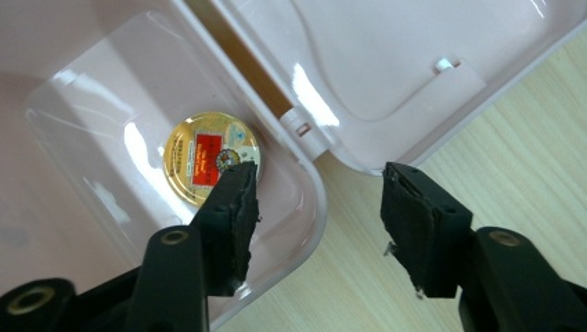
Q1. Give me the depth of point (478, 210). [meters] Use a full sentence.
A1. From where the picture was taken, point (478, 210) is about 0.234 metres away.

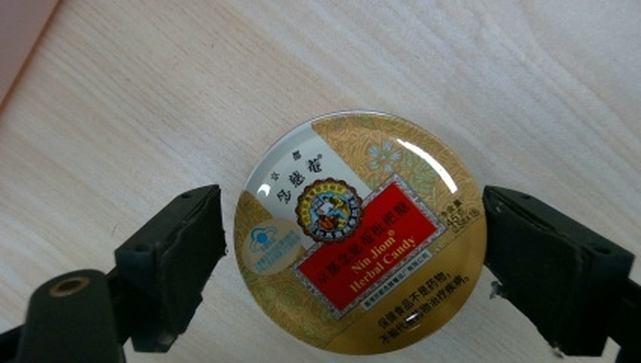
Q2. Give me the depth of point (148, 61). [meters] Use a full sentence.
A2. From where the picture was taken, point (148, 61) is about 0.109 metres away.

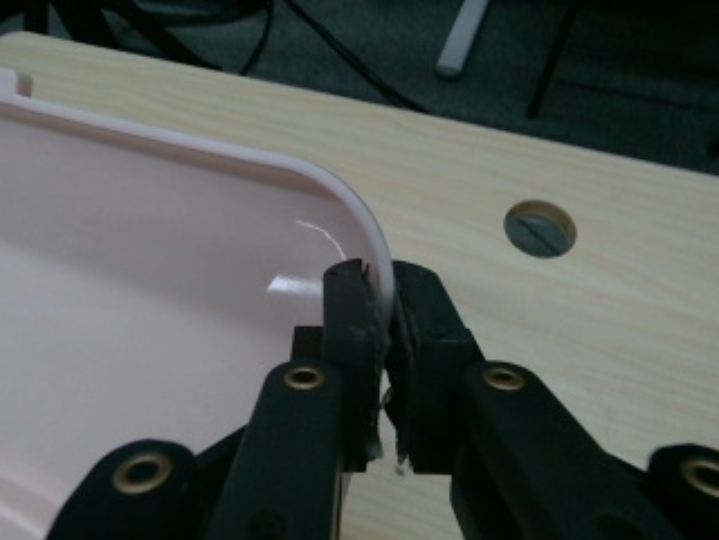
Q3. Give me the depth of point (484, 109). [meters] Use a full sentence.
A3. From where the picture was taken, point (484, 109) is about 1.316 metres away.

